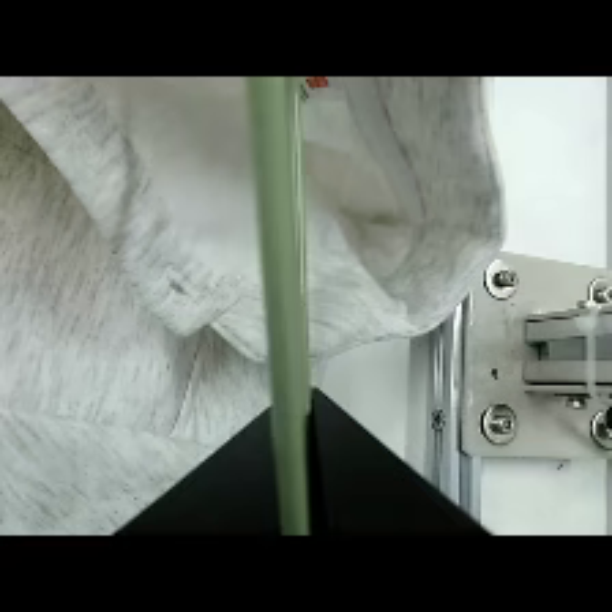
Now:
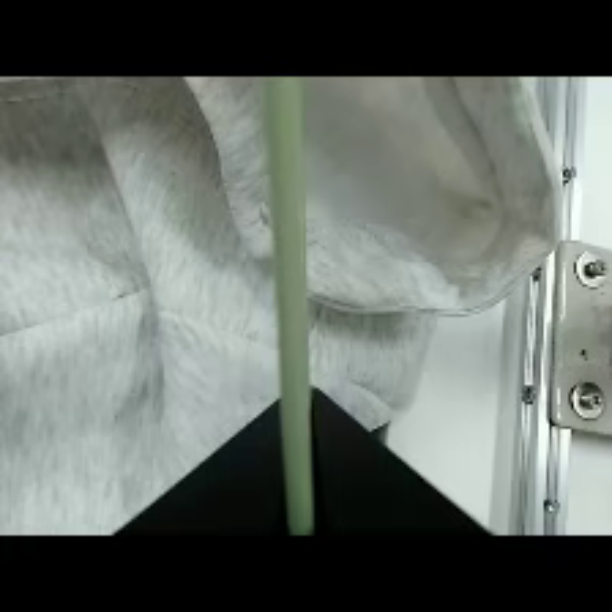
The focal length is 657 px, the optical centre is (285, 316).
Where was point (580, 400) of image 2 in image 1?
[491, 424]
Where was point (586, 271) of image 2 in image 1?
[495, 282]
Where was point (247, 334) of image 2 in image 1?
[101, 419]
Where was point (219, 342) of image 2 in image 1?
[67, 435]
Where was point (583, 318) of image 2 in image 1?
[493, 334]
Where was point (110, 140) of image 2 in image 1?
out of view
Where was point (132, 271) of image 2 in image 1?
out of view
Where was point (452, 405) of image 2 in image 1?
hidden
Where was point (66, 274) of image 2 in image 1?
out of view
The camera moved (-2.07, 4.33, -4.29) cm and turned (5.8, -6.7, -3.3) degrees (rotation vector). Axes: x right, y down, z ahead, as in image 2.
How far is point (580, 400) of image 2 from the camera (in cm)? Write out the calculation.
Match in image 1: (491, 424)
Lens distortion: small
Without the rotation = (491, 424) rotated by (-5.8, 6.7, 3.3) degrees = (576, 515)
Parallax in y = 515 - 400 = 115 px
Pixels from centre = 515 - 316 = 199 px
Depth = (focal length · move down - pixels from centre · move ahead) / parallax = (657 · 4.33 - 199 · (-4.29)) / 115 = (2844.81 - (-853.71)) / 115 = 3698.52 / 115 = 32.2 cm
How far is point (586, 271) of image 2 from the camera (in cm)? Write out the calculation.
Match in image 1: (495, 282)
Lens distortion: small
Without the rotation = (495, 282) rotated by (-5.8, 6.7, 3.3) degrees = (583, 364)
Parallax in y = 364 - 271 = 93 px
Pixels from centre = 364 - 316 = 48 px
Depth = (focal length · move down - pixels from centre · move ahead) / parallax = (657 · 4.33 - 48 · (-4.29)) / 93 = (2844.81 - (-205.92)) / 93 = 3050.73 / 93 = 32.8 cm
